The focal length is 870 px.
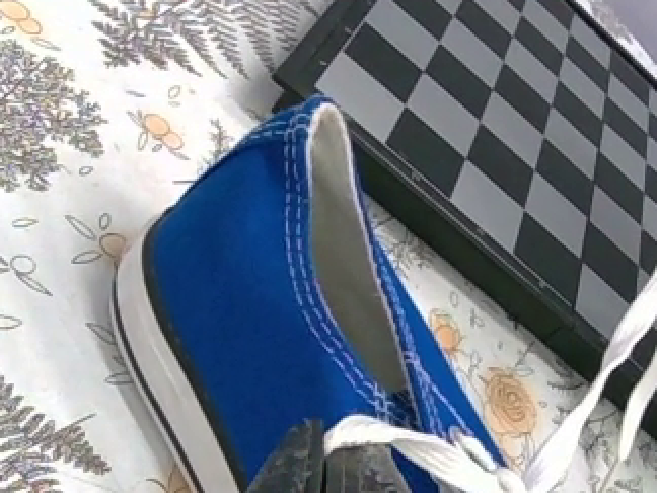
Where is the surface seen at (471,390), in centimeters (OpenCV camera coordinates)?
(5.5, 5.6, 33.2)

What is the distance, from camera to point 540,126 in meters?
0.454

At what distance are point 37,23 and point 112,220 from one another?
82 millimetres

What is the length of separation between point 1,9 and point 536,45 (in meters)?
0.315

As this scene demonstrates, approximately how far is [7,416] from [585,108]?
0.385m

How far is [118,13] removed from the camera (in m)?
0.339

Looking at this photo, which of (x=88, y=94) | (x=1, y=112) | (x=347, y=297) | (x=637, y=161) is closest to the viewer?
(x=347, y=297)

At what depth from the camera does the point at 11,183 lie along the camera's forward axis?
0.859 feet

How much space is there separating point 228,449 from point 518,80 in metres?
0.310

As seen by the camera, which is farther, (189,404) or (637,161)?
(637,161)

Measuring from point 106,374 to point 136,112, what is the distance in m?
0.108

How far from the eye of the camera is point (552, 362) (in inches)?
14.80

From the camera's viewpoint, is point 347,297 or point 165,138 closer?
point 347,297

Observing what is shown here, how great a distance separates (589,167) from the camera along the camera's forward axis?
46.3 centimetres

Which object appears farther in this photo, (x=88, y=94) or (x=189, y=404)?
(x=88, y=94)

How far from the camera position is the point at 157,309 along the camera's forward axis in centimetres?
23.8

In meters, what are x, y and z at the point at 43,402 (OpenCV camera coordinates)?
(-0.074, 0.041, 0.225)

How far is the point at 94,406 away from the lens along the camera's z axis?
0.767 feet

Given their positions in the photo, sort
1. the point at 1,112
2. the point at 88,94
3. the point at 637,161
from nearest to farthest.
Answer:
the point at 1,112, the point at 88,94, the point at 637,161

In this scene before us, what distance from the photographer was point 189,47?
1.157 ft

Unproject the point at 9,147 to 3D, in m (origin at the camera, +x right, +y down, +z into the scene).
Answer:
(-0.096, -0.029, 0.270)

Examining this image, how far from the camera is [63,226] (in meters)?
0.264

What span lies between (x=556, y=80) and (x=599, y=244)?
0.124 meters
